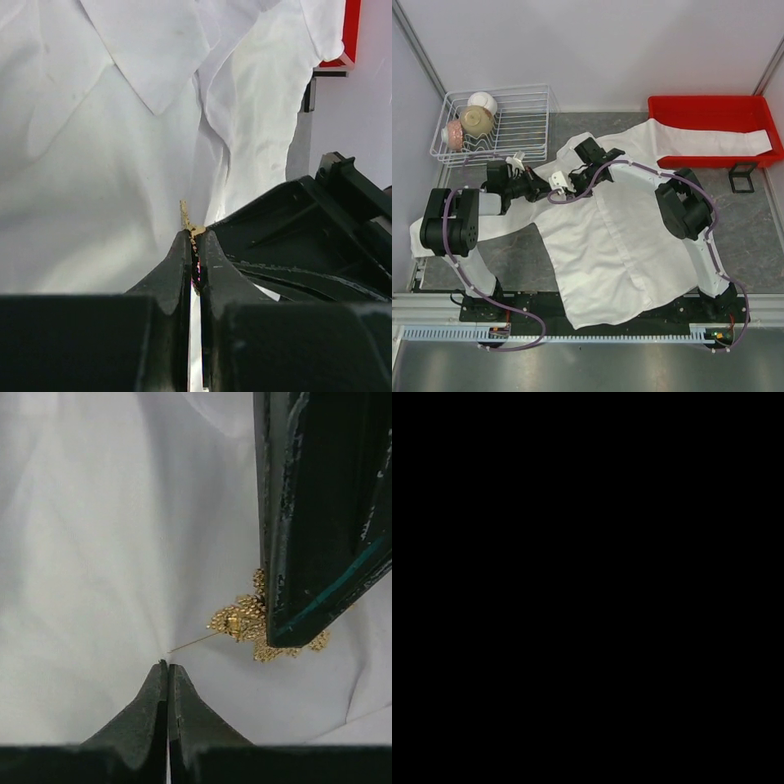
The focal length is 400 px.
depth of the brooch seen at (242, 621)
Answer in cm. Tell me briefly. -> 13.1 cm, roughly.
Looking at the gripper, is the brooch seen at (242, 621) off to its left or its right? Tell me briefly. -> Easy: right.
